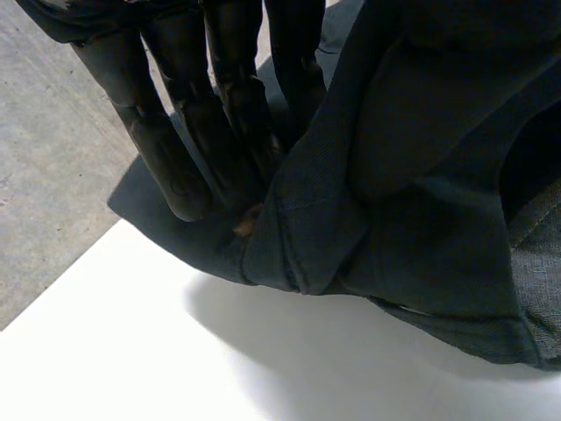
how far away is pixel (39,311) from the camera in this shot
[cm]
43.8 cm
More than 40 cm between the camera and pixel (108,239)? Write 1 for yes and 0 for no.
1
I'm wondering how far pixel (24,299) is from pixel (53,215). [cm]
12.5 cm
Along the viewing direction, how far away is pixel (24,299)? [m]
0.487 m
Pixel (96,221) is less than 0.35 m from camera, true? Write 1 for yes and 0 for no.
0
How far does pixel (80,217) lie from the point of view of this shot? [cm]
52.1 cm
